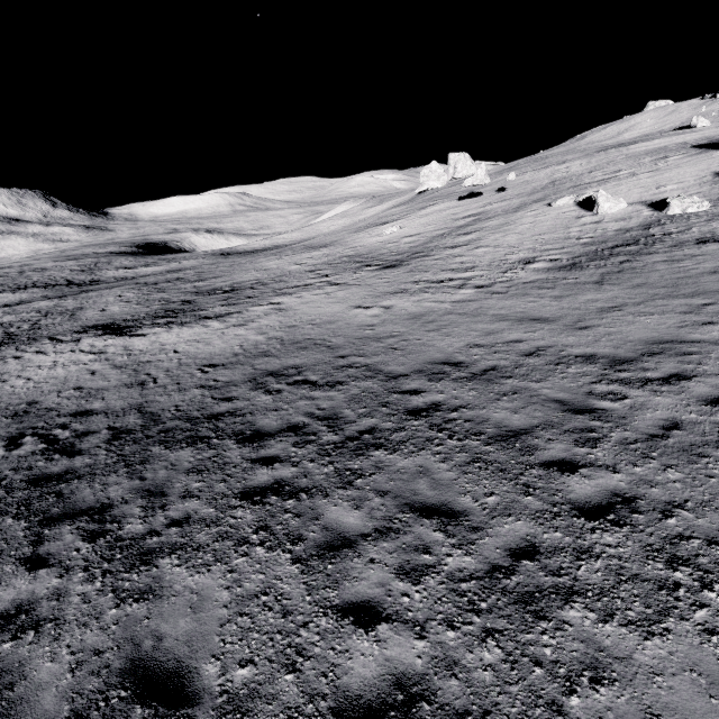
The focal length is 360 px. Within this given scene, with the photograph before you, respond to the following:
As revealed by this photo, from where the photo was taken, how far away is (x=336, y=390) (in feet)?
34.9

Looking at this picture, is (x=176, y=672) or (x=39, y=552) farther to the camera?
(x=39, y=552)

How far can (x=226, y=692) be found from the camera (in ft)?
13.0

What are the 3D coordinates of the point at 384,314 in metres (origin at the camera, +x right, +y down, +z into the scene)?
(1.20, -2.17, 17.12)

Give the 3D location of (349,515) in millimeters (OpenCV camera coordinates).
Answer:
(-162, 2643, 6105)

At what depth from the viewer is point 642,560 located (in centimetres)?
453

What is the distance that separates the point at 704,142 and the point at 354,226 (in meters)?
39.1

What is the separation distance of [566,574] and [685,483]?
263 cm

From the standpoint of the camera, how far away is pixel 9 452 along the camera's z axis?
33.6 ft

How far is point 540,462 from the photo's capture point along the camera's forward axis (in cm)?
642

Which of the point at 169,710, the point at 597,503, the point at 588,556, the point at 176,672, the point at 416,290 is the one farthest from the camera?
the point at 416,290

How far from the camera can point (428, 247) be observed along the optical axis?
2944 cm

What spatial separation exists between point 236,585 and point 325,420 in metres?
4.41

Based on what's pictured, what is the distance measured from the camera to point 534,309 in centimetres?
1359

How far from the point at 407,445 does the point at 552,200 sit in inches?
1237

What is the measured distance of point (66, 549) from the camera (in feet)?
20.9

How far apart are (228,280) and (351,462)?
1354 inches

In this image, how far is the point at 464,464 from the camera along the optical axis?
22.1 ft

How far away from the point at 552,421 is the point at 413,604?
15.5 ft

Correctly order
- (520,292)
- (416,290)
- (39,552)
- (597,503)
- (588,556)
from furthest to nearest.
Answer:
(416,290) > (520,292) > (39,552) > (597,503) > (588,556)

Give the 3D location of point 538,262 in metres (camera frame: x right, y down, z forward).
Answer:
(9.60, -5.21, 19.27)

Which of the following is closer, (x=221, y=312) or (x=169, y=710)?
(x=169, y=710)

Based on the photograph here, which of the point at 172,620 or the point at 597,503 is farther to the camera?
the point at 597,503
